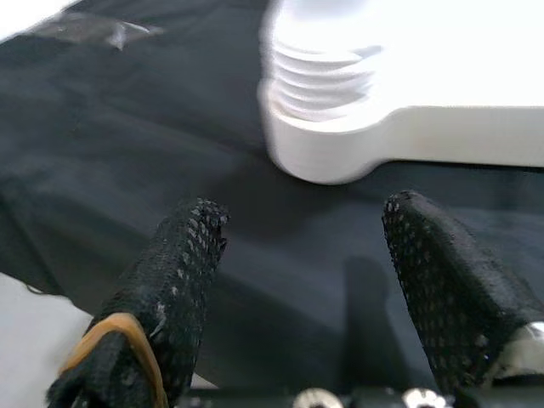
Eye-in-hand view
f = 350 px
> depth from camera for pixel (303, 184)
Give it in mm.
Around 176 millimetres.
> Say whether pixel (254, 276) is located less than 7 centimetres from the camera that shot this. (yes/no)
No.
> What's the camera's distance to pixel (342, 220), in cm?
Around 15.8 centimetres.
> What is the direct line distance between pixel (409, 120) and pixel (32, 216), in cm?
Around 19.9 centimetres.
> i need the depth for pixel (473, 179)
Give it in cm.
Around 16.5 centimetres.
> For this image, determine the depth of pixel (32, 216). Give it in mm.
Around 184 millimetres.
